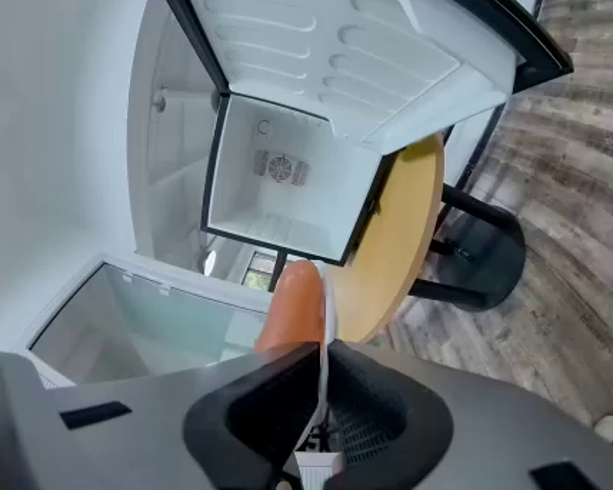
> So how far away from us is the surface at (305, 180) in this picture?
29.7 inches from the camera.
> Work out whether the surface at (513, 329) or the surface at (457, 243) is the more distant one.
It's the surface at (457, 243).
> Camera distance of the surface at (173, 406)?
It's 2.0 inches away.
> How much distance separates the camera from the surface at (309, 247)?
Approximately 26.3 inches.
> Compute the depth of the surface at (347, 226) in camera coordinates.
25.2 inches or so.
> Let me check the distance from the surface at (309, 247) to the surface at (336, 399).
Approximately 22.7 inches.
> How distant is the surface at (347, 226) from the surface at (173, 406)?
Just about 24.4 inches.
